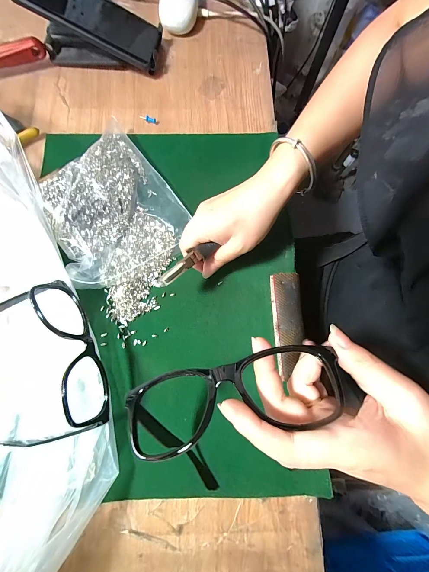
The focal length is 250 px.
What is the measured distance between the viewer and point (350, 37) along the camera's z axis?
97.0 cm

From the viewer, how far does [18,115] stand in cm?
34.5

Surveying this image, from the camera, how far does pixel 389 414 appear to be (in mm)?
137

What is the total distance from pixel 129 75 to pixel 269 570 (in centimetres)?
60.7

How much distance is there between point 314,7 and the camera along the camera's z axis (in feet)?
3.189

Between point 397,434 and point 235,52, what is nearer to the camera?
point 397,434

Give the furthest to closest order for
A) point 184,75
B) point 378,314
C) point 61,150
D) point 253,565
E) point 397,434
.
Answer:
point 184,75 > point 61,150 > point 378,314 > point 253,565 > point 397,434

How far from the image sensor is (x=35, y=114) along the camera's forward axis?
343mm

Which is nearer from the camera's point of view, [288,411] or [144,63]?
[288,411]

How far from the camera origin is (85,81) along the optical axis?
0.359 metres

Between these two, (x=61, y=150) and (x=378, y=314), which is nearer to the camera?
(x=378, y=314)

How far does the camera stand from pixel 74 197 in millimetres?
282

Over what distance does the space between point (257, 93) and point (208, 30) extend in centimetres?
14.1

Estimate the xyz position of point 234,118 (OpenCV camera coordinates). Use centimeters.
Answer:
(2.8, -23.2, 34.8)

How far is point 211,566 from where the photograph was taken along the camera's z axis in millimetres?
232

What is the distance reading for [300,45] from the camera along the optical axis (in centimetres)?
107.4

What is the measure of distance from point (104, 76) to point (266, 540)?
596mm

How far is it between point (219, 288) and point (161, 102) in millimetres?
282

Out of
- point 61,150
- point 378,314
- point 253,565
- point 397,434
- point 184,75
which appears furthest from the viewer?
point 184,75

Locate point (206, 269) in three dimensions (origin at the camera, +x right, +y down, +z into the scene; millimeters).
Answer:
(-8, -17, 267)

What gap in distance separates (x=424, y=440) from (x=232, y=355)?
0.172 m

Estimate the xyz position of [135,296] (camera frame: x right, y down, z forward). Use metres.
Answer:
(-0.090, 0.012, 0.285)

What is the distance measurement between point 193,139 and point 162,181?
82 millimetres
